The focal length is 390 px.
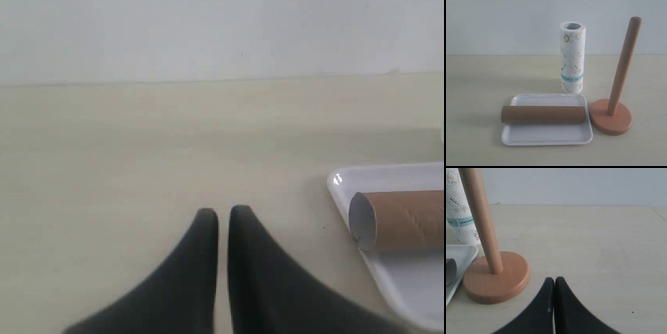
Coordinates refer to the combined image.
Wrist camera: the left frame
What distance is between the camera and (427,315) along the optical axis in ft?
0.960

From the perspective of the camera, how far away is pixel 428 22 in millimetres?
617

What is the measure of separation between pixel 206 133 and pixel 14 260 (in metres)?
0.263

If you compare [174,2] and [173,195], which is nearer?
[173,195]

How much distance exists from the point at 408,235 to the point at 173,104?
383 millimetres

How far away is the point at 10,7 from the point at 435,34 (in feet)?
2.171

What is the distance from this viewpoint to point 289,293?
71mm

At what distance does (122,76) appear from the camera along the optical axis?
0.641m

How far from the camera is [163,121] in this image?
54.1cm

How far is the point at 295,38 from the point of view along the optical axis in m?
0.619

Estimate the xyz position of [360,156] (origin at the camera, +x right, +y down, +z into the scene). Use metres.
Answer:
(0.164, -0.012, 0.462)

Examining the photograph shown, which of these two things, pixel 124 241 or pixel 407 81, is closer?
pixel 124 241

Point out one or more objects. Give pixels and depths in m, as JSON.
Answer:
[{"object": "tube", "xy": [422, 218], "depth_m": 0.303}]

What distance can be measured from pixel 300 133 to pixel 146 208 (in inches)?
9.00

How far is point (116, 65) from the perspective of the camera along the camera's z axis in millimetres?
629

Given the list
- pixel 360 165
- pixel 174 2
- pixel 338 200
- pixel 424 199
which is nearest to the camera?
pixel 424 199

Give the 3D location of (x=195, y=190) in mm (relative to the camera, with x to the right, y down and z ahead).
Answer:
(-29, 25, 415)

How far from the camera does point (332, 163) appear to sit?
451mm
